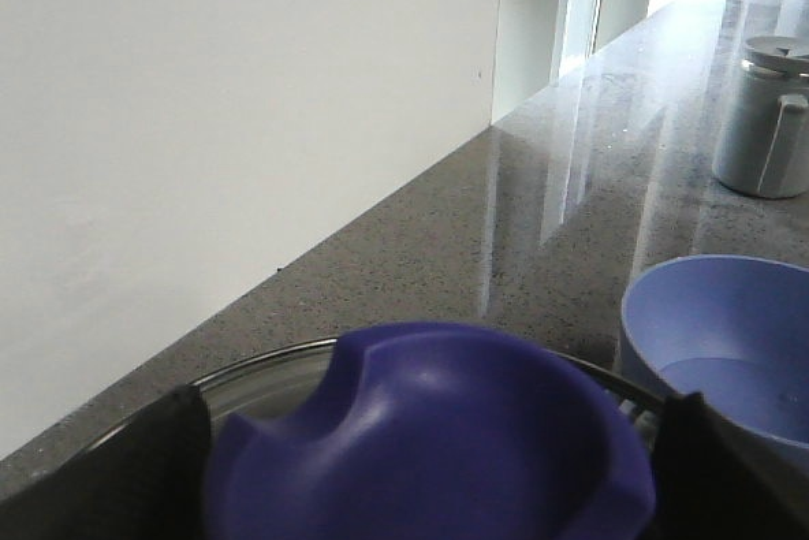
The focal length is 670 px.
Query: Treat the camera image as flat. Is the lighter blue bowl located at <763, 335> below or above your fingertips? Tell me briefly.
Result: The lighter blue bowl located at <763, 335> appears above the fingertips in the camera image.
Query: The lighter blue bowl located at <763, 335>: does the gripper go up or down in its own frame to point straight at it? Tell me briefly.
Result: You'd move down.
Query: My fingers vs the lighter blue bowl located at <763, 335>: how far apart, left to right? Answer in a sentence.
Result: The left/right displacement of the lighter blue bowl located at <763, 335> relative to the tool tip is 194 millimetres right.
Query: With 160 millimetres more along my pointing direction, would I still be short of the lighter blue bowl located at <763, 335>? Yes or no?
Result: Yes.
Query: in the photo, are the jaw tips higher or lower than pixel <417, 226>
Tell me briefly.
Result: In the photo, the jaw tips appear lower than pixel <417, 226>.
